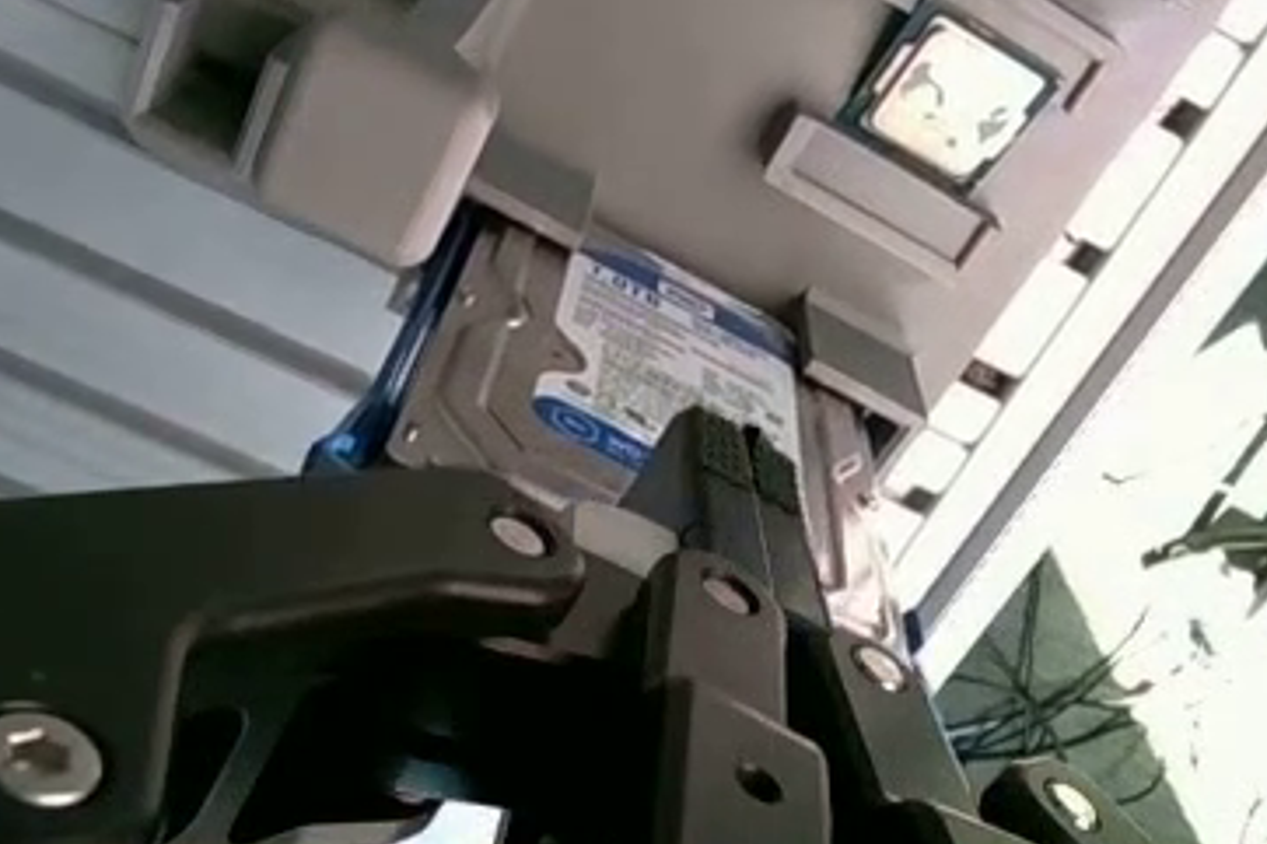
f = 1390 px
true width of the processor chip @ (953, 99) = 3.5 cm
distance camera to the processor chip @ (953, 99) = 32.1 cm
